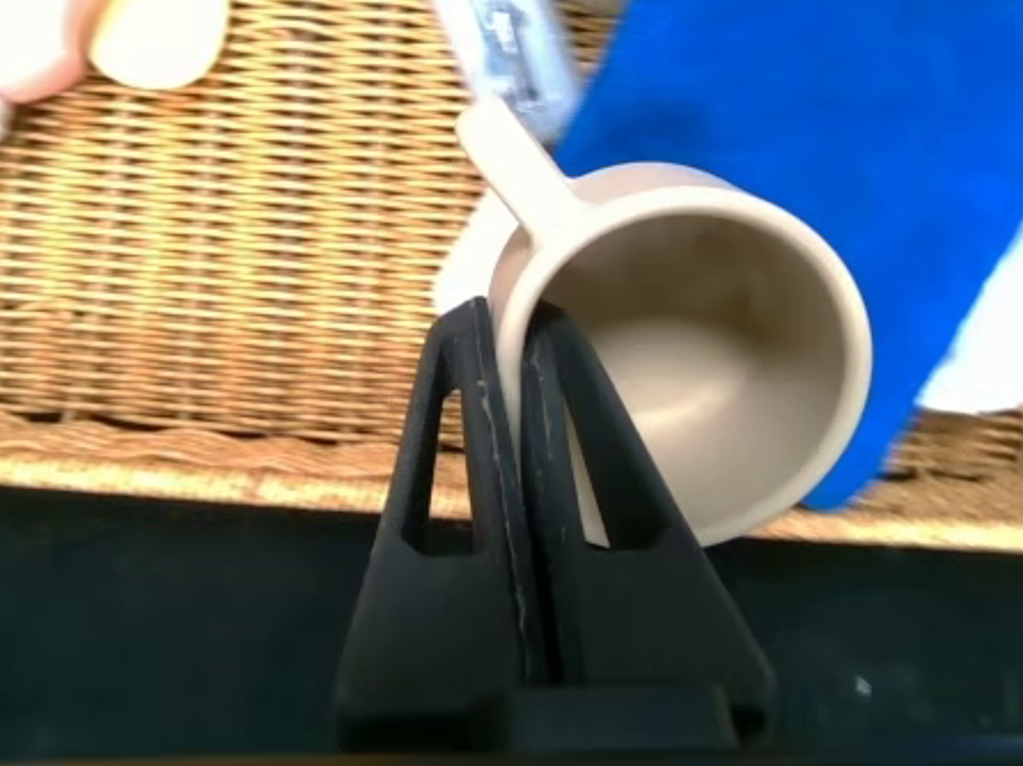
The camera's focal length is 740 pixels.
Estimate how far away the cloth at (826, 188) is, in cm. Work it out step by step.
Actual span ≈ 11.6 cm
Opposite edges: (610, 51), (980, 286)
Span in the image = √((980 - 610)² + (286 - 51)²) = 438 px
Distance from the camera = focal length × actual span / span in the image = 740 × 11.6 / 438 = 19.6 cm
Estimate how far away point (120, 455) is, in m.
0.19
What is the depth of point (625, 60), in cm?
20.1
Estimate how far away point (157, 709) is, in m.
0.24
